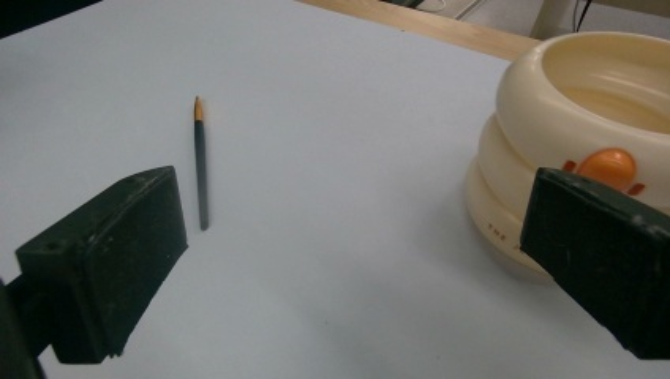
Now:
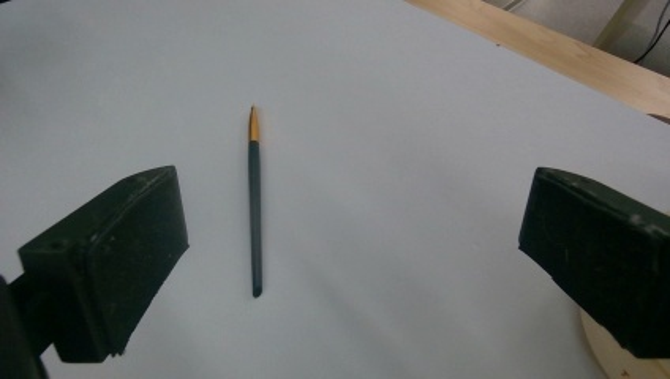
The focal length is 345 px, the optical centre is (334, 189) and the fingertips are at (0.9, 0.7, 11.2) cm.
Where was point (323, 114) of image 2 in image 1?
[257, 97]
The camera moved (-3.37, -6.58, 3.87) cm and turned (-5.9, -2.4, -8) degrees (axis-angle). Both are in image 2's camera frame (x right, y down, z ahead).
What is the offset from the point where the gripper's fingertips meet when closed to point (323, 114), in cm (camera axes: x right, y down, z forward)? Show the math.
In image 1: (257, 97)
Lens distortion: small
Corrected for the turn = (257, 97) rotated by (5.9, 2.4, 8) degrees = (286, 49)
Parallax in y = 49 - 114 = -65 px
Pixels from centre = 49 - 189 = -140 px
Depth = (focal length × move down - pixels from centre × move ahead) / parallax = (345 × (-6.58) - (-140) × 3.87) / (-65) = (-2270.1 - (-541.8)) / (-65) = -1728.3 / (-65) = 26.6 cm
Right of the camera = (x - centre x) × depth / focal length = (323 - 334) × 26.6 / 345 = -0.8 cm
Down from the camera = (y - centre y) × depth / focal length = (114 - 189) × 26.6 / 345 = -5.8 cm
Offset = (right, down, depth) - fingertips = (-0.8, -5.8, 26.6) - (0.9, 0.7, 11.2) = (-1.7, -6.5, 15.4) cm
Between the fingers? no
